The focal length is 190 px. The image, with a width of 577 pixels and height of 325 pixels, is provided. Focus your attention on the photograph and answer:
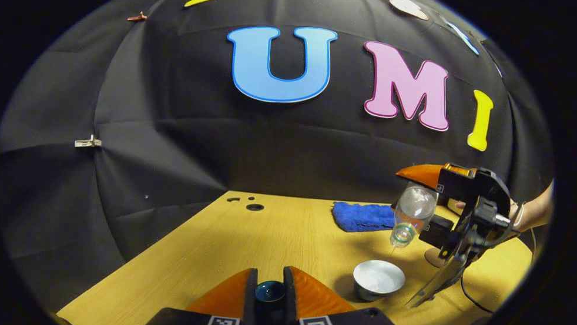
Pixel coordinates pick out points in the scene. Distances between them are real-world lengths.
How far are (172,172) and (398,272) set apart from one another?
712mm

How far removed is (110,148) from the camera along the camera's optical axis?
407mm

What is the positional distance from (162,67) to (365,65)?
66.8cm

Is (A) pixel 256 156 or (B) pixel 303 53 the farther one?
(A) pixel 256 156

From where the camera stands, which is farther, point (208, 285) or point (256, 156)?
point (256, 156)

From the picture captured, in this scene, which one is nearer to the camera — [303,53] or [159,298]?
[159,298]

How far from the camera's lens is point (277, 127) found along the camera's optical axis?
1.829 feet

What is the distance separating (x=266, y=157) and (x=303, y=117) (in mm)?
185

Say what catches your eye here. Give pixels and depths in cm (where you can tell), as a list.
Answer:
- water bottle (409, 213)
- blue cloth (363, 216): 45.3 cm
- dark teacup lid (270, 291)
- wooden table (219, 245): 32.0 cm

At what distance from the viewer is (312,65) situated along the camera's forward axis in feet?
1.587

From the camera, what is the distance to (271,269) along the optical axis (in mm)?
266

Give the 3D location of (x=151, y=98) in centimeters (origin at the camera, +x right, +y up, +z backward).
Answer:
(-46.6, 27.9, -49.9)

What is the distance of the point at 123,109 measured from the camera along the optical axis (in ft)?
1.403

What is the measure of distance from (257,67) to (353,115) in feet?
1.053

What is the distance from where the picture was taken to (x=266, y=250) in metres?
0.328

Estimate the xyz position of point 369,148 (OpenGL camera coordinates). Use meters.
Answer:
(0.257, 0.054, -0.560)

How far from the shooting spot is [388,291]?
16.4 centimetres

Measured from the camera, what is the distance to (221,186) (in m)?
0.651
